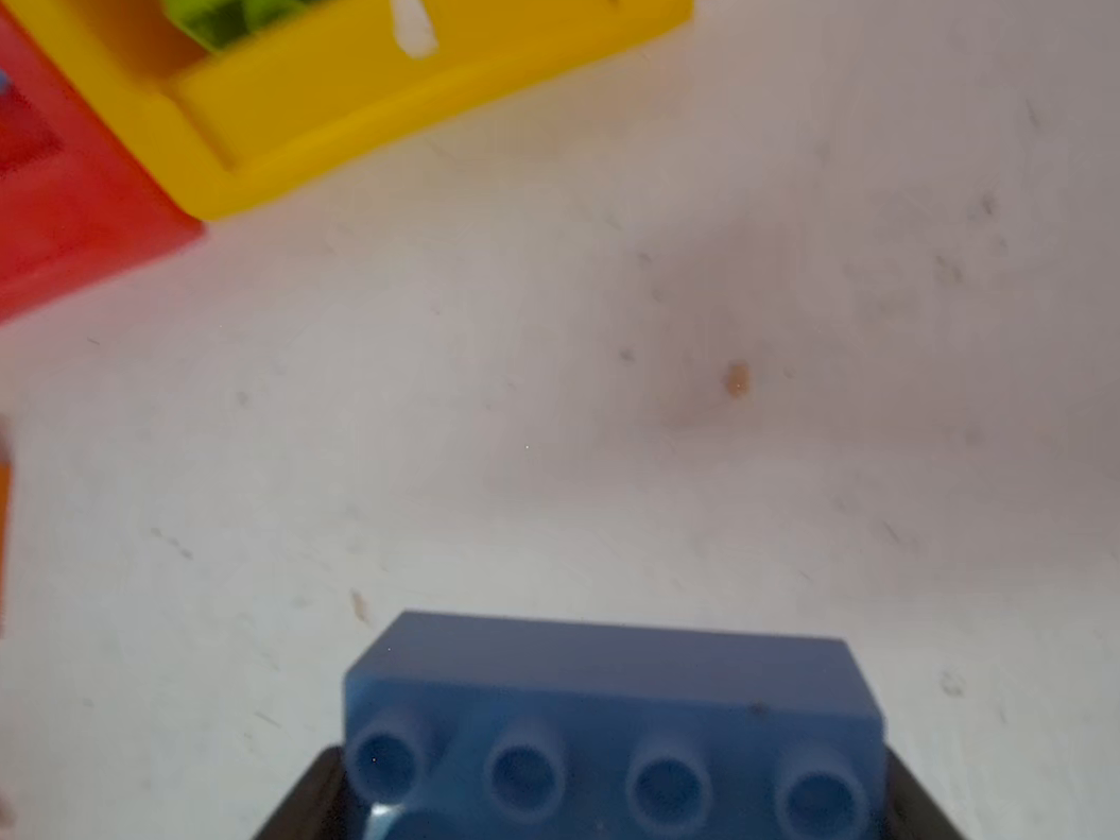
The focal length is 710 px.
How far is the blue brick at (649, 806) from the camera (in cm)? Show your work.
Physical size: about 5.7 cm
Opposite edges: (352, 787), (878, 822)
Apparent size = sqrt((878 - 352)^2 + (822 - 787)^2) = 527 px
Distance = focal length * physical size / apparent size = 710 * 5.7 / 527 = 7.7 cm
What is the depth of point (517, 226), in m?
0.18
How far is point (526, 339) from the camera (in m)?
0.18
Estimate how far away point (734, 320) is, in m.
0.17
